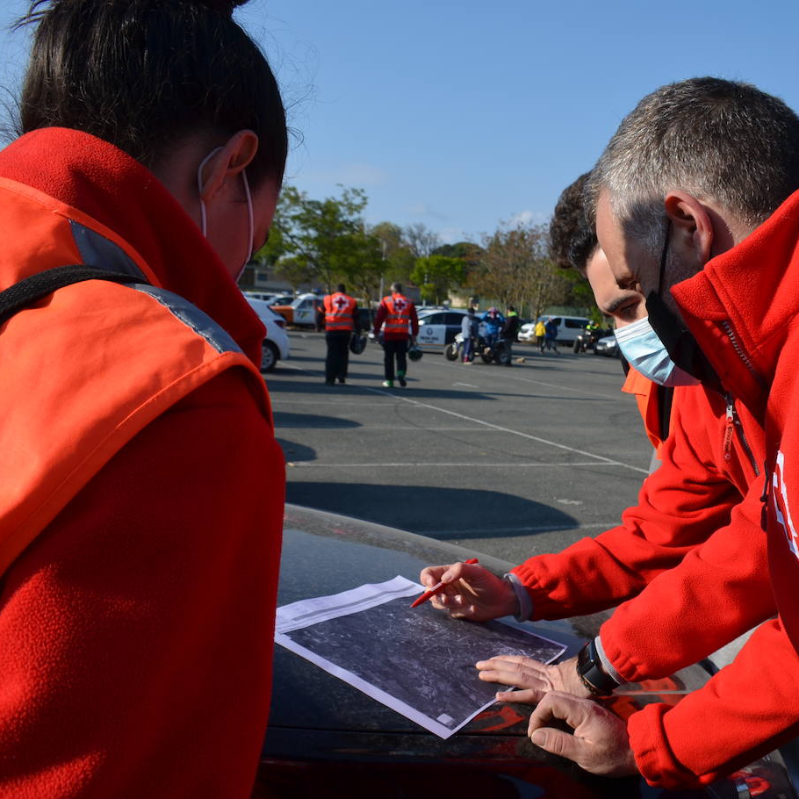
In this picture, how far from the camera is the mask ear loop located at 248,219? About 0.908 m.
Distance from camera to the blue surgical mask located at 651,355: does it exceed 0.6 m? Yes.
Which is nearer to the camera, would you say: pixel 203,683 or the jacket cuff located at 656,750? Pixel 203,683.
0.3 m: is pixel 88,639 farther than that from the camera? Yes.
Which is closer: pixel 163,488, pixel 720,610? Pixel 163,488.
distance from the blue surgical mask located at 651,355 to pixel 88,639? About 0.914 m.
